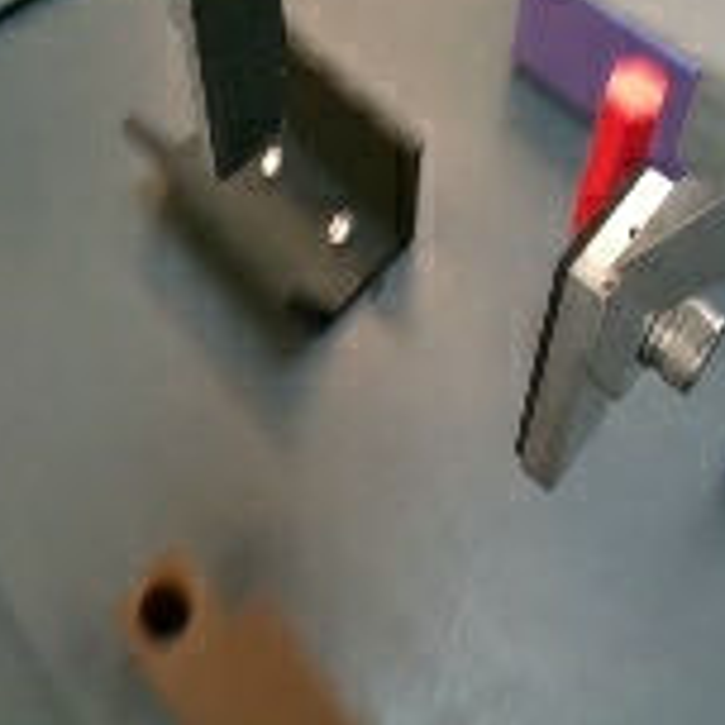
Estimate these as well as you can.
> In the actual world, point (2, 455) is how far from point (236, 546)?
approx. 4.4 inches
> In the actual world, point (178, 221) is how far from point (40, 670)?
approx. 7.1 inches
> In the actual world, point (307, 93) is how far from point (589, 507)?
approx. 8.1 inches
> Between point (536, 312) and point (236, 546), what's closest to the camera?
point (236, 546)
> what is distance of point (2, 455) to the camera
approx. 12.7 inches
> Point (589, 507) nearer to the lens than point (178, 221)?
yep
